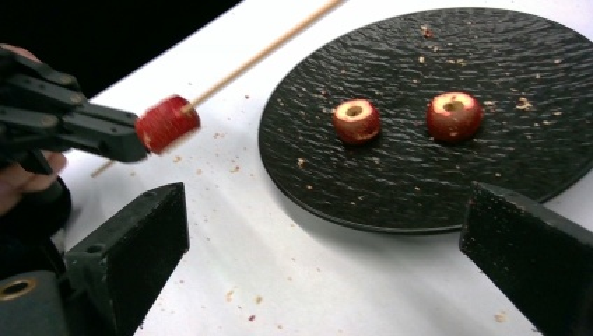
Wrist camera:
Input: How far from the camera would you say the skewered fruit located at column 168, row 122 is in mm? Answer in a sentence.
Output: The camera is 145 mm from the skewered fruit located at column 168, row 122.
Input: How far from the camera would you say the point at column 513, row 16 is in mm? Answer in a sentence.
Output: The camera is 212 mm from the point at column 513, row 16.
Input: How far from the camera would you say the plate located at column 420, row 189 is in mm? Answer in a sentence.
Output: The camera is 160 mm from the plate located at column 420, row 189.
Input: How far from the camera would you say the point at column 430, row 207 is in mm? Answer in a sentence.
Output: The camera is 147 mm from the point at column 430, row 207.
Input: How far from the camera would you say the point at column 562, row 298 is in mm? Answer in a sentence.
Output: The camera is 61 mm from the point at column 562, row 298.
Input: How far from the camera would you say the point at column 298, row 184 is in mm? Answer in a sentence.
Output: The camera is 184 mm from the point at column 298, row 184.
